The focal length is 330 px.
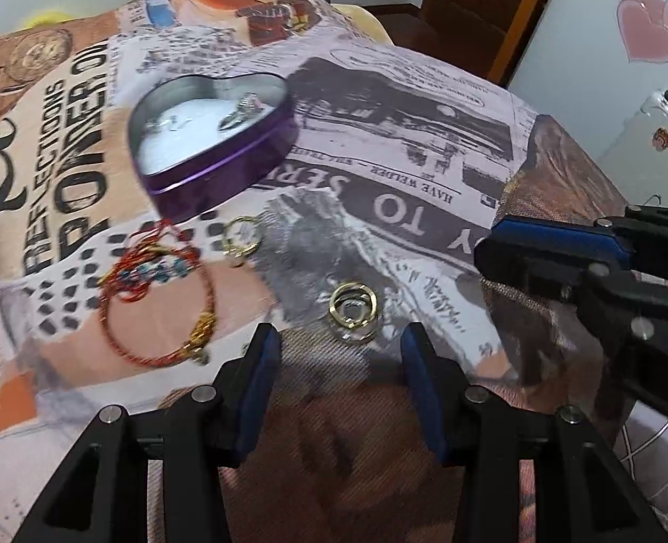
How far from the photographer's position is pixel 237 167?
0.154 metres

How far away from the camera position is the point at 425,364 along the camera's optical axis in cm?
9.4

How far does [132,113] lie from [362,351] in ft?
0.614

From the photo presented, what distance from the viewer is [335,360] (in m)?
0.127

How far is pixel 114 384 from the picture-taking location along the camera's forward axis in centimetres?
10.8

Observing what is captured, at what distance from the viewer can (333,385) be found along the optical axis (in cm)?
12.1

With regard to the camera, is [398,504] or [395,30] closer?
[398,504]

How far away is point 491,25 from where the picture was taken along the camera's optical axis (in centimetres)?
127.5

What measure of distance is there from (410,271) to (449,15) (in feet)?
6.986

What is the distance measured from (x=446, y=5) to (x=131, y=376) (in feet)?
7.322

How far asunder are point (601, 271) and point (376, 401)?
9.0 cm

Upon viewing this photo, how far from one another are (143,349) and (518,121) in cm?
29.0

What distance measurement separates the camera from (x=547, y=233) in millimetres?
104

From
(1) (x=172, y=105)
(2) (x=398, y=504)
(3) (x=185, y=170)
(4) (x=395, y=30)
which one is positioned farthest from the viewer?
(4) (x=395, y=30)

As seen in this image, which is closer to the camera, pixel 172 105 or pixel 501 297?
pixel 501 297

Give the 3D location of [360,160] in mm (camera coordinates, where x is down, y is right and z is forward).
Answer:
(-61, 14, 173)

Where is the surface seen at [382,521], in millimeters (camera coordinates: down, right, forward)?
(89, 16, 91)

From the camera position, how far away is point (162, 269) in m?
0.144

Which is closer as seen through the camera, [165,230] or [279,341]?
[279,341]

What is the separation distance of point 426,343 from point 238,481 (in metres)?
0.085

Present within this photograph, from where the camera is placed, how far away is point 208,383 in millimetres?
121

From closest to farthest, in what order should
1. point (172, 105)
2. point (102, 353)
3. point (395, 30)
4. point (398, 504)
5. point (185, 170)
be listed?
point (398, 504) < point (102, 353) < point (185, 170) < point (172, 105) < point (395, 30)

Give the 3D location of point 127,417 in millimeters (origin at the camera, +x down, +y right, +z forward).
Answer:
(40, -54, 68)
